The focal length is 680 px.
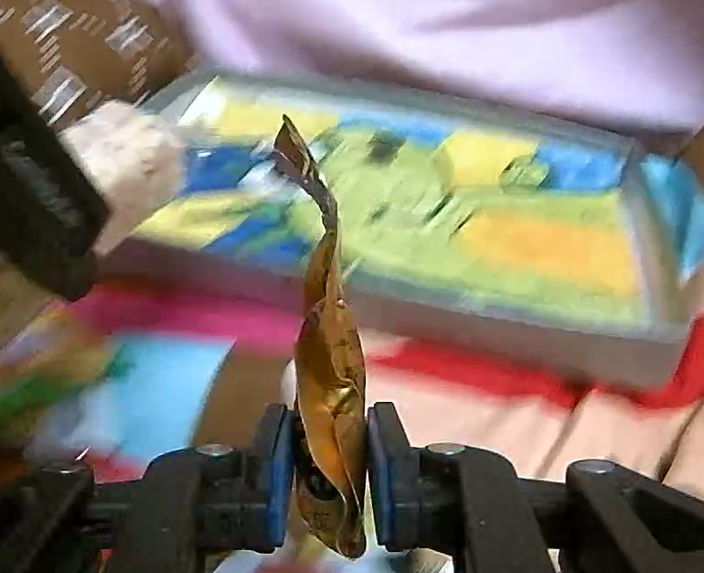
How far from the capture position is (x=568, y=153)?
0.496 metres

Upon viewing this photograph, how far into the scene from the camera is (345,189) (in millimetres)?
447

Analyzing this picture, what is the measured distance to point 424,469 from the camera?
105 mm

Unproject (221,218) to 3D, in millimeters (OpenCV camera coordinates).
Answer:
(-78, -41, 405)

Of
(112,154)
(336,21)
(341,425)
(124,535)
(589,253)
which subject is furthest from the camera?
(336,21)

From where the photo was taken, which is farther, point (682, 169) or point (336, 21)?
point (336, 21)

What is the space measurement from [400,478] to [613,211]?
0.402 m

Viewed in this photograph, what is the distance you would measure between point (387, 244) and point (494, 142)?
0.540 ft

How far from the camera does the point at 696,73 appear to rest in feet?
1.715

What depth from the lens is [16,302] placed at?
18.4 centimetres

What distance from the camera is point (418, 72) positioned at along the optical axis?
52.5 centimetres

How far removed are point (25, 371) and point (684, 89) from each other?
538 millimetres

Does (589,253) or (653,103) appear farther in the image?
(653,103)

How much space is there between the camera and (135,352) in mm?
308

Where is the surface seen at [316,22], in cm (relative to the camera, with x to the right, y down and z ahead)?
(-2.8, -21.3, 52.4)

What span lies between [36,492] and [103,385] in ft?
0.730

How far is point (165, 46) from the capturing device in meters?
0.510

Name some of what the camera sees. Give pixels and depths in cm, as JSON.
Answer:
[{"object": "crumpled gold wrapper", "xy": [328, 377], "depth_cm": 12.8}]
